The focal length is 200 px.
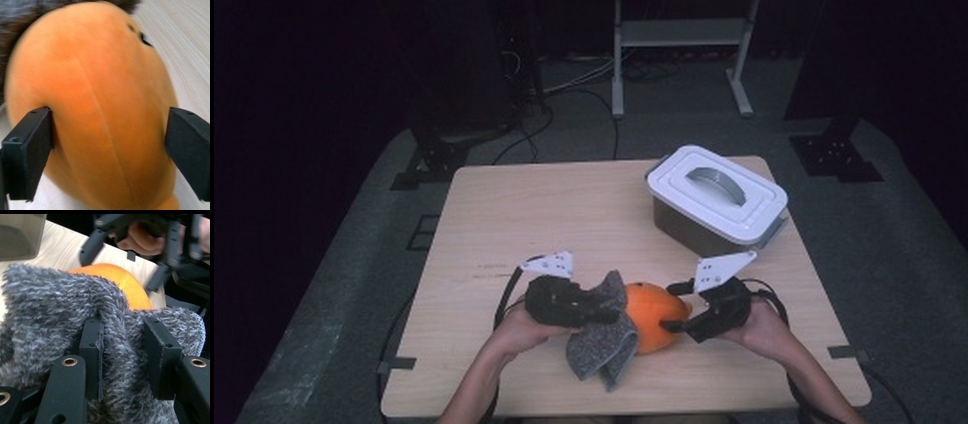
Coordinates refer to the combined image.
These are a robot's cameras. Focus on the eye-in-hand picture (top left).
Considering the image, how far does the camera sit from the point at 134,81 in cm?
9.1

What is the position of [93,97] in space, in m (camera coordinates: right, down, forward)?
(-0.005, -0.003, 0.085)

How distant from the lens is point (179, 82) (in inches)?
9.80

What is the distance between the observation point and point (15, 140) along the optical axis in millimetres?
64

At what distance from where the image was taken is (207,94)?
24.1 centimetres

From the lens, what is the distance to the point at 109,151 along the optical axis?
0.283 feet

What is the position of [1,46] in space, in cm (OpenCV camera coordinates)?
(-6.4, -3.6, 11.6)

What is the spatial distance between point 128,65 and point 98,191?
0.200ft

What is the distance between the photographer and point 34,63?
0.300ft

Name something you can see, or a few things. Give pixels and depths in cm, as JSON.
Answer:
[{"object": "toy", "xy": [92, 105], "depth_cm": 8.5}]

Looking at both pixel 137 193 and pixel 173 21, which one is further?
pixel 173 21

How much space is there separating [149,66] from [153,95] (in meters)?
0.016

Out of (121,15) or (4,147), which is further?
(121,15)

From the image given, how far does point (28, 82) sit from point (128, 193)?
0.230 feet

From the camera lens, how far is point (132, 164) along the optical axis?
9.0cm

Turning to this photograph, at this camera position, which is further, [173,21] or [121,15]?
[173,21]

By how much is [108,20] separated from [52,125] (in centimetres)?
5.6

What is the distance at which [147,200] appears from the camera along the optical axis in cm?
9.7
